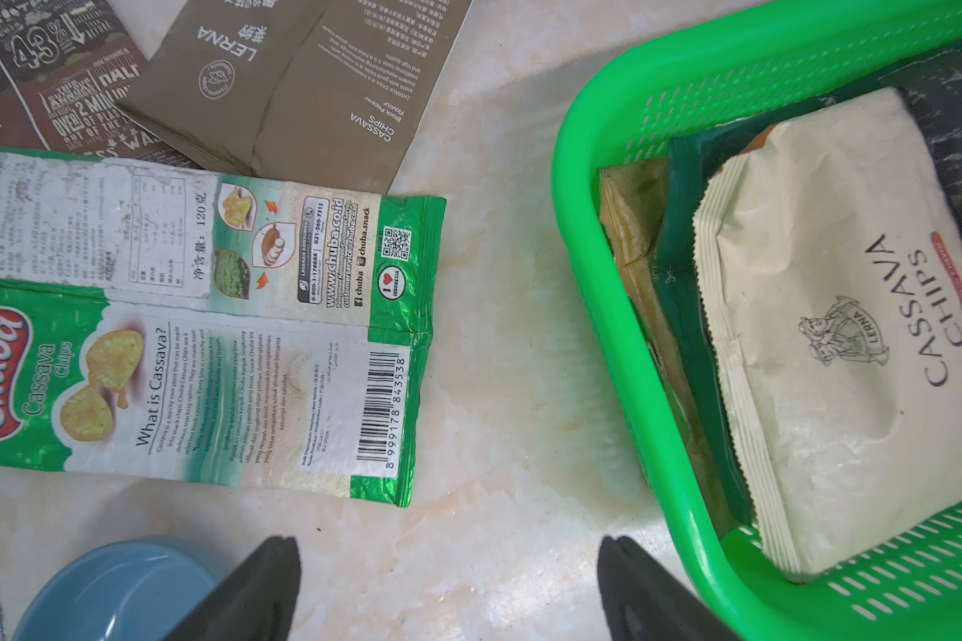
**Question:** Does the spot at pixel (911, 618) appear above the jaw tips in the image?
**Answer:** no

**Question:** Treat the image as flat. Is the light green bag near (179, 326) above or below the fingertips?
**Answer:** above

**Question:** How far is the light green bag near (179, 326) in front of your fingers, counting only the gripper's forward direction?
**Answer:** 5.9 in

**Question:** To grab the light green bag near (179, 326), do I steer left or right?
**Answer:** left

